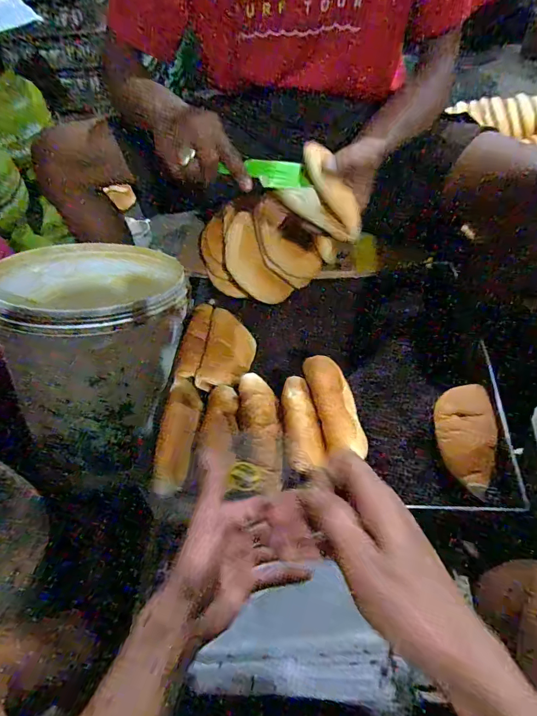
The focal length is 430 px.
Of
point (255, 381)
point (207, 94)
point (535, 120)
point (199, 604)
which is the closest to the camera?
point (199, 604)

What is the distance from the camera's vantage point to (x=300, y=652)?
0.45 meters

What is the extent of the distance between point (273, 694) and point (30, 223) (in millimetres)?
996

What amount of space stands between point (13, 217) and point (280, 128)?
596 mm

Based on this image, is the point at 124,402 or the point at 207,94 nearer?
the point at 124,402

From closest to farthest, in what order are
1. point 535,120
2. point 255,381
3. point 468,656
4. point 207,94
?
point 468,656
point 255,381
point 207,94
point 535,120

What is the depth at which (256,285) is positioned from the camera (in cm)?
68.1

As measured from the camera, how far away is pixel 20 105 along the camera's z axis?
0.91 metres

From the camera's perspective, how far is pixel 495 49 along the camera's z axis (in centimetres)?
175.7

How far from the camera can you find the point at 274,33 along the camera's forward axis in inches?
24.54

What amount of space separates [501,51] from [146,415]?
6.863ft

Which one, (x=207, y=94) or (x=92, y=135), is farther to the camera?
(x=92, y=135)

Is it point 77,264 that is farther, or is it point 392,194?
point 77,264

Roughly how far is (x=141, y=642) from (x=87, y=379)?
36.0 centimetres

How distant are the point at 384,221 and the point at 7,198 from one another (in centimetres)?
75.5

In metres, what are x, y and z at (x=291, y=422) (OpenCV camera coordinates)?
(0.029, 0.081, 0.534)

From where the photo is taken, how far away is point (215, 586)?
32.4cm

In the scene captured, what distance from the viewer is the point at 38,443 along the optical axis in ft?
1.81

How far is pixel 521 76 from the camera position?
1.80 meters

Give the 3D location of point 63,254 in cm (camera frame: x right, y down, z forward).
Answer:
(-34.2, -17.3, 70.9)

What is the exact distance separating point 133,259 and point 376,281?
0.46m

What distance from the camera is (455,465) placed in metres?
0.53

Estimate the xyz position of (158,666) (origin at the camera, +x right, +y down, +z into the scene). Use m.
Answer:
(-0.074, 0.207, 0.286)
